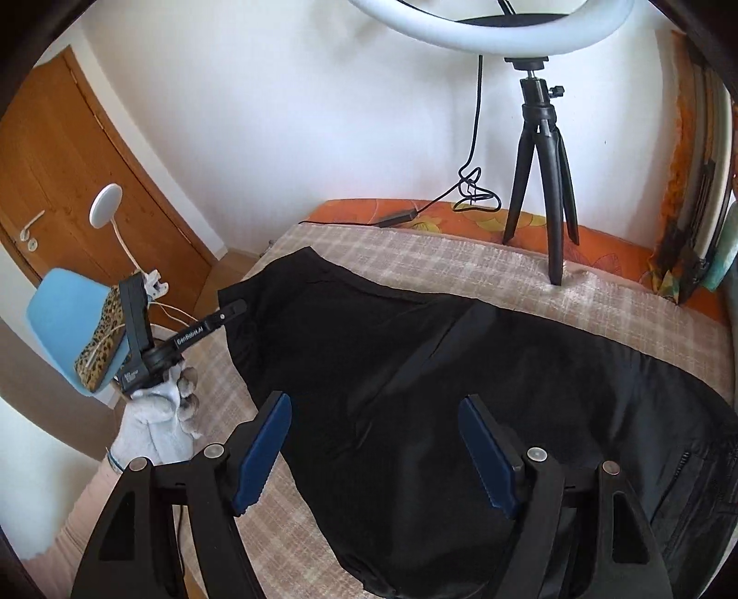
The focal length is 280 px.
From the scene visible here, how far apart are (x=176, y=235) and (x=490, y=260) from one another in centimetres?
160.3

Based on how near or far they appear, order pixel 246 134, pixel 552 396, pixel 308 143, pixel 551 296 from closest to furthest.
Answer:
pixel 552 396
pixel 551 296
pixel 308 143
pixel 246 134

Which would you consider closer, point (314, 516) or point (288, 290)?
point (314, 516)

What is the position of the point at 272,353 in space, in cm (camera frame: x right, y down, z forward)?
(-12.2, 4.2, 33.5)

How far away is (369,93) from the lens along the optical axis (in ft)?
1.029

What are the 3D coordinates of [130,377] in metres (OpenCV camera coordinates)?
(-0.231, 0.056, 0.195)

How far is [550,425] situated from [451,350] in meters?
0.109

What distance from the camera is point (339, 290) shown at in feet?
1.163

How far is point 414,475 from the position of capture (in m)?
0.195

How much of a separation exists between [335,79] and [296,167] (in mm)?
273

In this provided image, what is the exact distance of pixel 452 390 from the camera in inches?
8.80

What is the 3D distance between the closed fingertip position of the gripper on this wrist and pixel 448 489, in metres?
0.117

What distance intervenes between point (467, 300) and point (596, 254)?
0.190 m

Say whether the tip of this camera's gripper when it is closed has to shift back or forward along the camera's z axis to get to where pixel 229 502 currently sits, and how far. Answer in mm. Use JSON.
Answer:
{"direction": "back", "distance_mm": 74}

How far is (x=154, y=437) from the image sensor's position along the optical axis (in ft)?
0.723

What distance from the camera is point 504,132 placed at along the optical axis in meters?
0.263

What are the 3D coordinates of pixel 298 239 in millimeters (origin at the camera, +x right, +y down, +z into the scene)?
(-141, -152, 517)

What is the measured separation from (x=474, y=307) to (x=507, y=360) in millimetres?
58

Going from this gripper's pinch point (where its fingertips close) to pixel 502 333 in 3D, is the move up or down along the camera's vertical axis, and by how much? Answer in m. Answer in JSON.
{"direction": "up", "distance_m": 0.024}

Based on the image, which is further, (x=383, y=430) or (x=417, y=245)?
(x=417, y=245)

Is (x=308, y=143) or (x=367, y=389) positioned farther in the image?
(x=308, y=143)

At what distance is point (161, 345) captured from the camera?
21.5 centimetres

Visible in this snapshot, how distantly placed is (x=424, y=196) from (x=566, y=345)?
13.44 inches

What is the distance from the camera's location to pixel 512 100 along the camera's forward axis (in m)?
0.219

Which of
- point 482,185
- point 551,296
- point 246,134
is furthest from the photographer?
point 246,134

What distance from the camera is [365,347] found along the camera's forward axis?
0.926 feet

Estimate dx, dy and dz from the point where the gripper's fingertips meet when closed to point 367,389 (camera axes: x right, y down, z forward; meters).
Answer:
(-0.005, 0.028, 0.125)
